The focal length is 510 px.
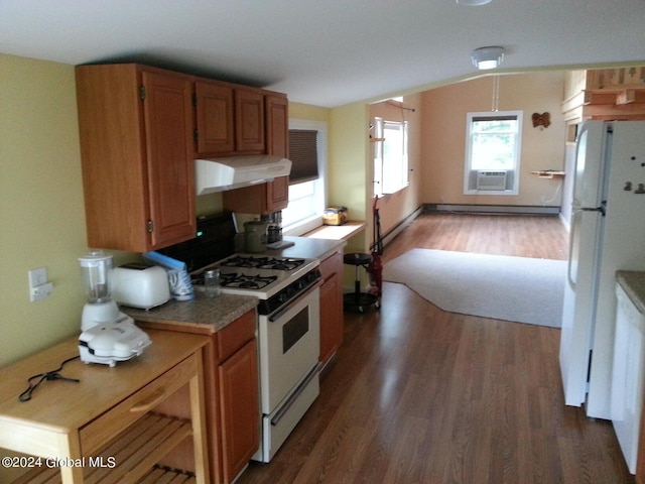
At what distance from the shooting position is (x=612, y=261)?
2.88 m

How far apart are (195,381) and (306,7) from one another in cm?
159

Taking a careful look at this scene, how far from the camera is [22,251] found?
2.04 meters

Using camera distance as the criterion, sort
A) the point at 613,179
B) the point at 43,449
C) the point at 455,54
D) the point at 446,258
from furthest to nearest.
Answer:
the point at 446,258
the point at 455,54
the point at 613,179
the point at 43,449

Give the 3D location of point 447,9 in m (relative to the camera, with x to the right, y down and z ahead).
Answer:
(0.58, -1.08, 2.38)

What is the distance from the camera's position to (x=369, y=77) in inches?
156

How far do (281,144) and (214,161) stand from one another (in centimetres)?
101

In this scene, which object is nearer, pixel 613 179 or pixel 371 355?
pixel 613 179

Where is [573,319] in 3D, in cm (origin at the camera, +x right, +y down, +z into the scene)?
(151, 46, 309)

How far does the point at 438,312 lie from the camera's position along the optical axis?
4.97m

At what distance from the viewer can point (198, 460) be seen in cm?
221

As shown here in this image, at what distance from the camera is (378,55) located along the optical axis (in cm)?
325

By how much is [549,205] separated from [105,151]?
9813 millimetres

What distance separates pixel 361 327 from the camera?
181 inches

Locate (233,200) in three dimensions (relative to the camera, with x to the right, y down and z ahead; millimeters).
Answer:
(-606, -284, 3488)

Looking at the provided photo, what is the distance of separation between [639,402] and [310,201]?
138 inches

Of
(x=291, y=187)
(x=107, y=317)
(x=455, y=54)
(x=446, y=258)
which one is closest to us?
(x=107, y=317)

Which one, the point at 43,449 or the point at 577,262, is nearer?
the point at 43,449

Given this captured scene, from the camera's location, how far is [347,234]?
185 inches

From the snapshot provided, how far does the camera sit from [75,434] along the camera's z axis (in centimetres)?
152

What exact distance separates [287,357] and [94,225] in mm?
1202

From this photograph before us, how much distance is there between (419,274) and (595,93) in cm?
292

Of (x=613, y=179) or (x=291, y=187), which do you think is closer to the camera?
(x=613, y=179)
